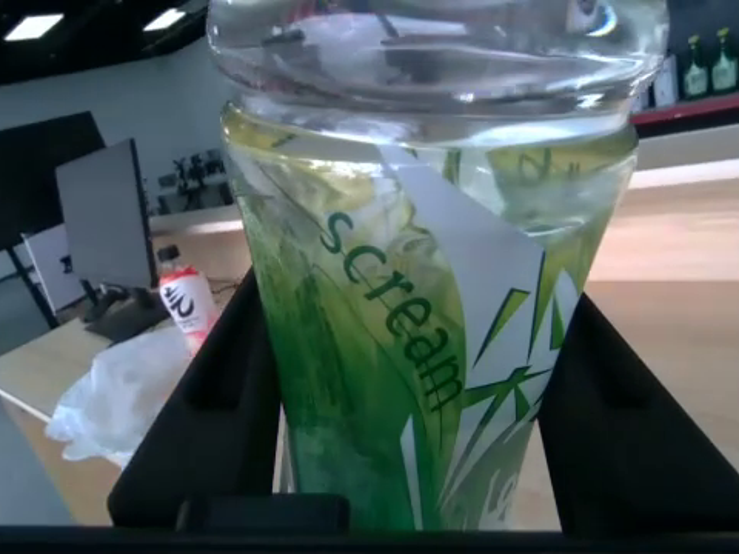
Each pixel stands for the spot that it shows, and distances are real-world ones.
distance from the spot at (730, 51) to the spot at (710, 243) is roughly 4.7 ft
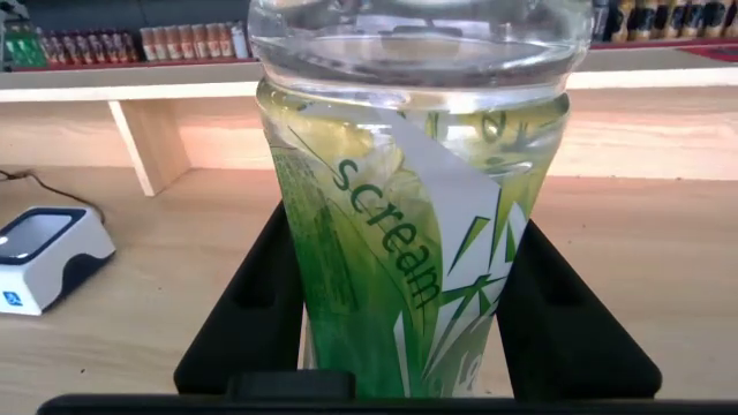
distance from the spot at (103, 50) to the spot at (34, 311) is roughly 6.8 ft
